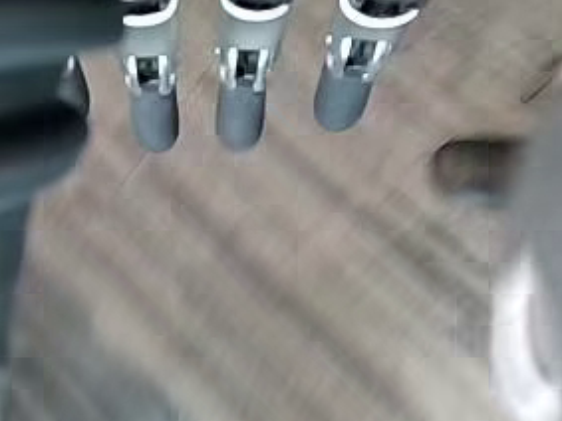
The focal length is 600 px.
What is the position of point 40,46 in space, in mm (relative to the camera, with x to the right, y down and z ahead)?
(-23, -16, 56)

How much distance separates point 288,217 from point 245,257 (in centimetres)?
5.9

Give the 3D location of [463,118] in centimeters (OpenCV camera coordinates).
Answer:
(15.7, -8.1, 57.9)

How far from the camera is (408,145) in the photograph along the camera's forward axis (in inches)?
23.06

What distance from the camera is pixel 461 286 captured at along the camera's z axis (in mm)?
578

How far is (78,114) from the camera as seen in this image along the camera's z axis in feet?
0.222

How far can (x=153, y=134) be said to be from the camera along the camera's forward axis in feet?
0.568

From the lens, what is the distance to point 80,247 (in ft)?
2.070

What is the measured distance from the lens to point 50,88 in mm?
64

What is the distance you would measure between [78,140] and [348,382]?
22.05 inches

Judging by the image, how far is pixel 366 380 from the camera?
0.591 metres

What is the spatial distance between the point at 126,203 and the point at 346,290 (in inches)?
9.51

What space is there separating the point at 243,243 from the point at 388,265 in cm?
13.7

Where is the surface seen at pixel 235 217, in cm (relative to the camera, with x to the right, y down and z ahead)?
(-4.6, 0.7, 60.9)

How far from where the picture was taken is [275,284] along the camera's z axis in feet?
1.975

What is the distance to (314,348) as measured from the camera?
597 millimetres

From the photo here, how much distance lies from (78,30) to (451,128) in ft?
1.805

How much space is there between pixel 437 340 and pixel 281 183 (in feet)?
0.661
